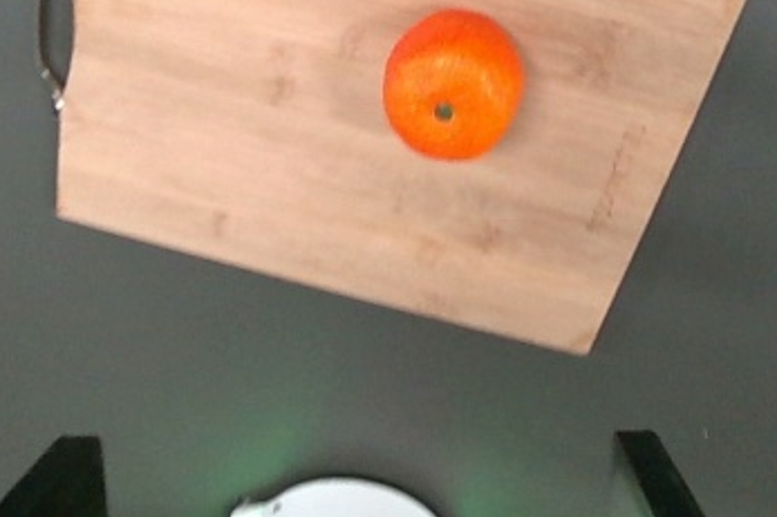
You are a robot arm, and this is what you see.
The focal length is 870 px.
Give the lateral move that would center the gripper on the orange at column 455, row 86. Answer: Right 28 millimeters.
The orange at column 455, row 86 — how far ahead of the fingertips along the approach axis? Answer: 237 millimeters.
